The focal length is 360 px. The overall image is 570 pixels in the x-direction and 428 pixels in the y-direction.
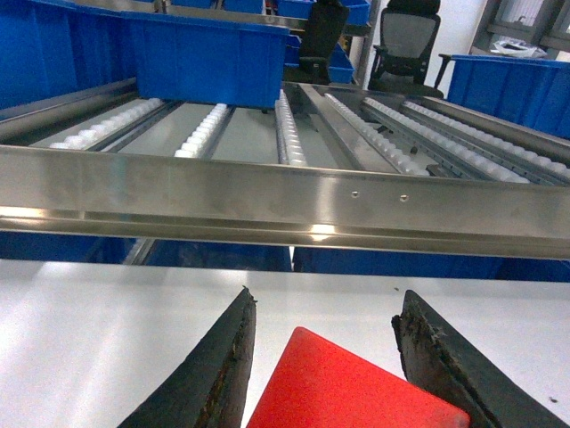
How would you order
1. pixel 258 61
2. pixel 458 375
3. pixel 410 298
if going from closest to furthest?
pixel 458 375 < pixel 410 298 < pixel 258 61

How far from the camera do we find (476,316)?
0.477 metres

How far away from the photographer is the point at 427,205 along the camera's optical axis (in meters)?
0.408

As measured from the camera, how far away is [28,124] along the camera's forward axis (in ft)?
1.622

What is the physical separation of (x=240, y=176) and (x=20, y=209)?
0.243 metres

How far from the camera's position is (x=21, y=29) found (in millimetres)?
551

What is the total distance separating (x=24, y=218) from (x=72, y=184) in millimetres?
73

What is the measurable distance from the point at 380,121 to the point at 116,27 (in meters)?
0.727

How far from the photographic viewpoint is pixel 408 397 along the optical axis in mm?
87

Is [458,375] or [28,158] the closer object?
[458,375]

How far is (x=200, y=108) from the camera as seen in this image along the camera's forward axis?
82.9 cm

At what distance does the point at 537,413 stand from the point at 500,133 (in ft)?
3.233

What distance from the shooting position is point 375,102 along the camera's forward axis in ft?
3.940

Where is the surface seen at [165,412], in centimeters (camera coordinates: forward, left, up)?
(5.9, 2.2, -3.2)

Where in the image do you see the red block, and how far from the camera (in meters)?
(352, 384), 0.070 meters

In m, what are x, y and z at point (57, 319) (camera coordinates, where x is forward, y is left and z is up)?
(0.400, 0.269, -0.111)

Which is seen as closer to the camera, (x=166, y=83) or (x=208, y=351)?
(x=208, y=351)

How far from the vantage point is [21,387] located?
33.5cm
